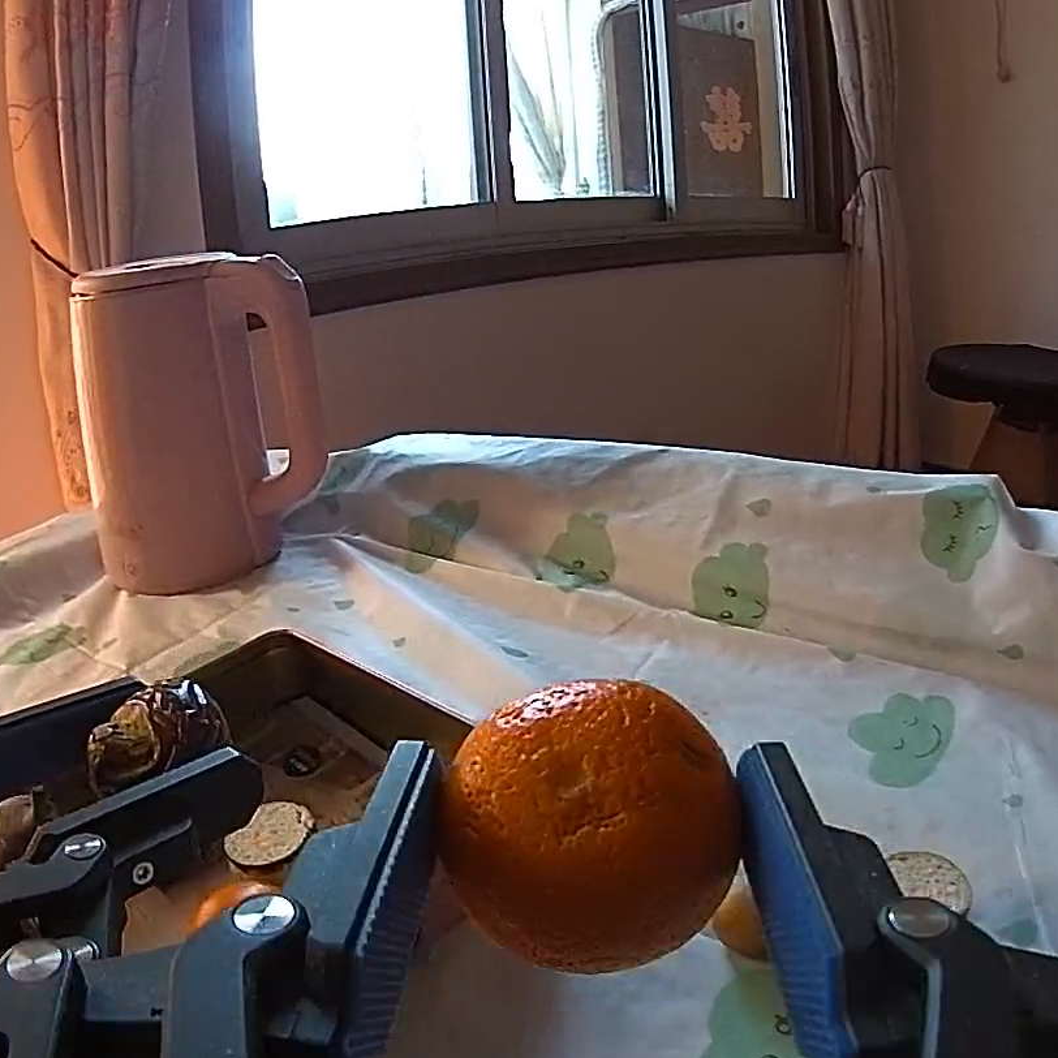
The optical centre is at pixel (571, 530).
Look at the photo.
Operator: Give the pink kettle's coordinates in the camera frame, in millimetres, with axes x right, y down, z forward.
Robot: (-256, -72, 461)
